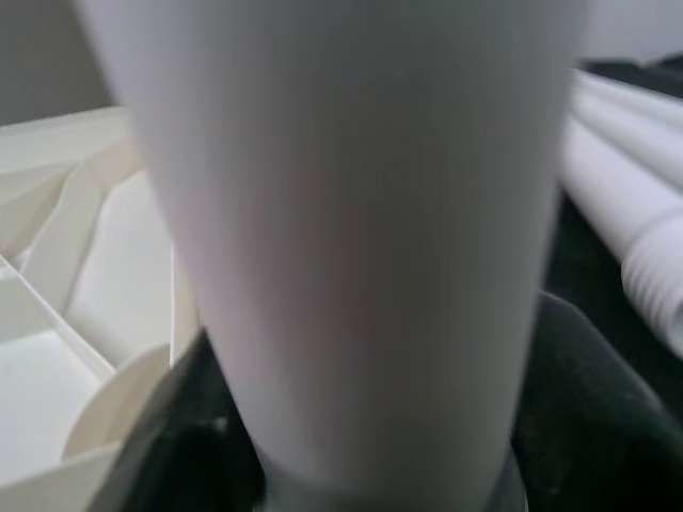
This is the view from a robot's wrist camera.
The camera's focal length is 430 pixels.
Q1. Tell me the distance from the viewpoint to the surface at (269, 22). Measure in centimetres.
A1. Approximately 3.9 cm

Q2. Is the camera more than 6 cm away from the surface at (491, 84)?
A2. Nope

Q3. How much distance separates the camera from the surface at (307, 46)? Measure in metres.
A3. Approximately 0.040 m

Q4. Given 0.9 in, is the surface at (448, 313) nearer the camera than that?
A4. Nope

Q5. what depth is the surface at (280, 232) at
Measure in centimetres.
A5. Approximately 4.9 cm

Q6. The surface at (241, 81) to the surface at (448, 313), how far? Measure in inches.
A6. Approximately 1.4 in

